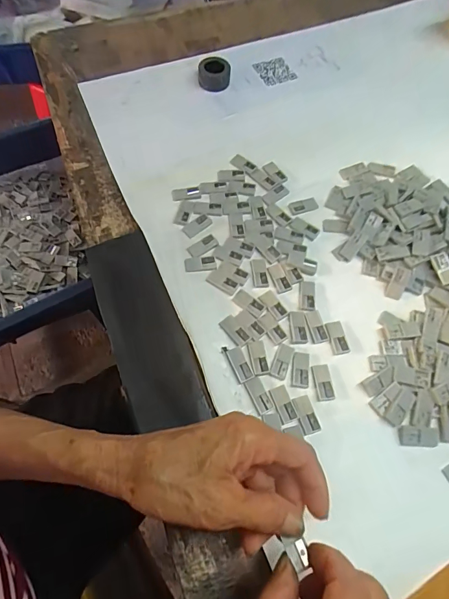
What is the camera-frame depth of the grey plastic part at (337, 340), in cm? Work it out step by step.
Edge pixels: (331, 322), (342, 354)
Real size parallel to the image plane ≈ 2.9 cm
Apparent size = sqrt((342 - 331)^2 + (354 - 322)^2) = 34 px
Focal length ≈ 380 px
Distance from the camera = focal length * real size / apparent size = 380 * 2.9 / 34 = 32.4 cm
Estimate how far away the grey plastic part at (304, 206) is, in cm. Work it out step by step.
Edge pixels: (289, 210), (316, 202)
Real size parallel to the image plane ≈ 2.9 cm
Apparent size = sqrt((316 - 289)^2 + (210 - 202)^2) = 28 px
Distance from the camera = focal length * real size / apparent size = 380 * 2.9 / 28 = 39.4 cm
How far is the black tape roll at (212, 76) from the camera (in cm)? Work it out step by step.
Edge pixels: (214, 56), (214, 92)
Real size parallel to the image plane ≈ 4.4 cm
Apparent size = 92 - 56 = 36 px
Distance from the camera = focal length * real size / apparent size = 380 * 4.4 / 36 = 46.4 cm
